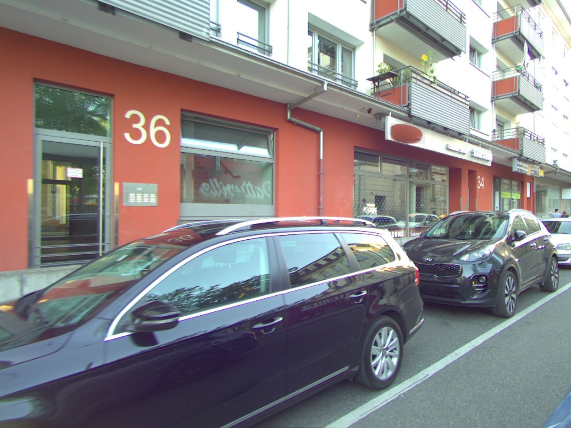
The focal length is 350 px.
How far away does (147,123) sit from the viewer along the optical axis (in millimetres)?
6456

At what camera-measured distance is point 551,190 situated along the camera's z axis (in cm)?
2475

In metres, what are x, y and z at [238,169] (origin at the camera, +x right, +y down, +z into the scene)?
(-1.30, -1.18, 9.83)

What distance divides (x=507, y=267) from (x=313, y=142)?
17.7 feet

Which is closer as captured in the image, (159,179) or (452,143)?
(159,179)

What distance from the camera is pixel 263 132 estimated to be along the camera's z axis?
333 inches

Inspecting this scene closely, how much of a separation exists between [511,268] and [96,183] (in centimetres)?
694

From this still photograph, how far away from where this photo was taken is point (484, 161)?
13.5 metres

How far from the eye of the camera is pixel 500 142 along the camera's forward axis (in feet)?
54.8

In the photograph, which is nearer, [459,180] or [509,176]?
[459,180]

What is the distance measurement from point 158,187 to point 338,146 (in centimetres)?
507

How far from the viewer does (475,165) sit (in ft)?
51.6

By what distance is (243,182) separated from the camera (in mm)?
9630

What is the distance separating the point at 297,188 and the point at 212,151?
2362mm

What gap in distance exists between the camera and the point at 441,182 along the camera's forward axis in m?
13.9

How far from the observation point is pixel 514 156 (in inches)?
649

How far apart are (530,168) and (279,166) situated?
49.8ft

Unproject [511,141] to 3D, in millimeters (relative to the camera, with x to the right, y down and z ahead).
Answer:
(10759, -3339, 16365)

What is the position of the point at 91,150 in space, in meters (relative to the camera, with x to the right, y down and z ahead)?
(-3.23, -1.02, 6.05)

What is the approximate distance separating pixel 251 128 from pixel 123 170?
3.08 metres

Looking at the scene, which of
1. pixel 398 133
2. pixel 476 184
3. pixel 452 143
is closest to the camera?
pixel 398 133

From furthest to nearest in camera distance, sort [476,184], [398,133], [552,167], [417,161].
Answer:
[552,167] > [476,184] > [417,161] > [398,133]
